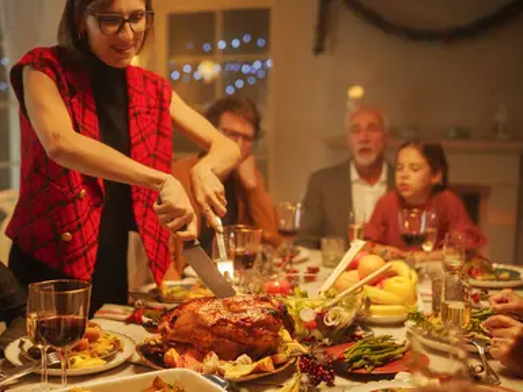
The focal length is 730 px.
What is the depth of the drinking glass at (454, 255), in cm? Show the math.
Opposite edges: (455, 231), (453, 274)
Physical size: about 12.8 cm
Size in pixels = sqrt((455 - 453)^2 + (274 - 231)^2) = 43 px
Distance = focal length * physical size / size in pixels = 730 * 12.8 / 43 = 217.3 cm
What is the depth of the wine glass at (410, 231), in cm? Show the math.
Opposite edges: (412, 208), (412, 249)
Physical size: about 13.1 cm
Size in pixels = 249 - 208 = 41 px
Distance = focal length * physical size / size in pixels = 730 * 13.1 / 41 = 233.2 cm
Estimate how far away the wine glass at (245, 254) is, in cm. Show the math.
Opposite edges: (245, 225), (245, 290)
Physical size: about 17.6 cm
Size in pixels = 290 - 225 = 65 px
Distance = focal length * physical size / size in pixels = 730 * 17.6 / 65 = 197.7 cm
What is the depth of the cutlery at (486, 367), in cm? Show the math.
Opposite edges: (470, 338), (492, 385)
Physical size: about 9.6 cm
Size in pixels = sqrt((492 - 470)^2 + (385 - 338)^2) = 52 px
Distance = focal length * physical size / size in pixels = 730 * 9.6 / 52 = 134.8 cm
